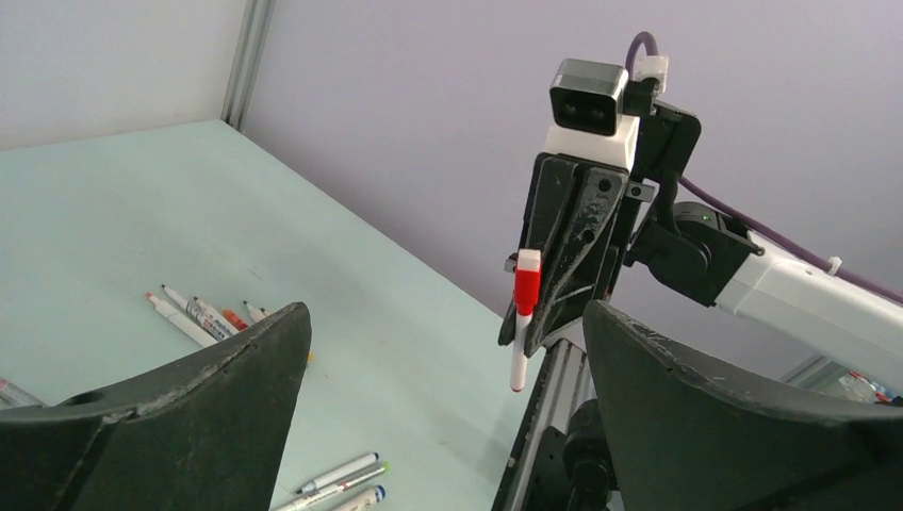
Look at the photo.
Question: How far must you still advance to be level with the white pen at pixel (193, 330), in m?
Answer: Roughly 0.159 m.

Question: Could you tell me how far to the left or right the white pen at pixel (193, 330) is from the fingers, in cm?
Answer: Left 26.7 cm.

